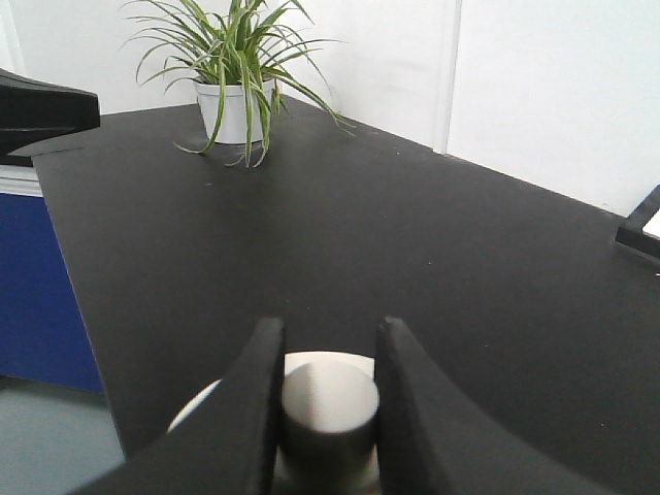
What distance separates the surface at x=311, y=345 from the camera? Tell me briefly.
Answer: Roughly 504 millimetres.
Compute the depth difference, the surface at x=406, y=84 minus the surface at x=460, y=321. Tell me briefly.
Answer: 588 millimetres farther.
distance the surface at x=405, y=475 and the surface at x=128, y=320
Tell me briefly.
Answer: Estimated: 522 millimetres.
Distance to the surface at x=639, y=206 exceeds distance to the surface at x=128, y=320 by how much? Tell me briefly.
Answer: Estimated 146 millimetres.
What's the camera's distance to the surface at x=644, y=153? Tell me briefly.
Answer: Close to 725 millimetres.
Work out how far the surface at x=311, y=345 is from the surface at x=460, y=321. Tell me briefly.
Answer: approx 162 millimetres
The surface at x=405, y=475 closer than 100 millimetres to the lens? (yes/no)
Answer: Yes.
